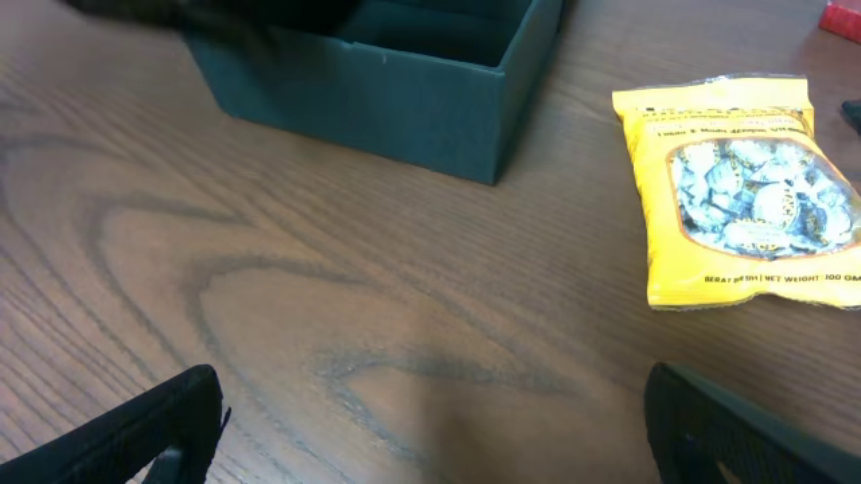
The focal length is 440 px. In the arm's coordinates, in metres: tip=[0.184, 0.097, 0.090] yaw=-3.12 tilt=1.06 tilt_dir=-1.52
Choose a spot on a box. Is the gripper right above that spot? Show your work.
Box: pixel (408, 88)
Going straight down, the gripper lands at: (441, 473)
Error right in the picture: about -0.011 m
Error up in the picture: about 0.157 m
Picture right, in the arm's axes = (cos(yaw), sin(yaw)) = (cos(-3.12), sin(-3.12)) = (-1.000, -0.022)
Picture up, in the arm's axes = (-sin(yaw), cos(yaw)) = (0.022, -1.000)
Move = error right * picture right + error up * picture up = -0.011 * (-1.000, -0.022) + 0.157 * (0.022, -1.000) = (0.014, -0.157) m
Target = tip + move = (0.184, 0.097) + (0.014, -0.157) = (0.198, -0.060) m
Length of the move = sqrt(0.014^2 + (-0.157)^2) = 0.158 m
Lined up (within 0.02 m)? 0.158 >= 0.02, so no
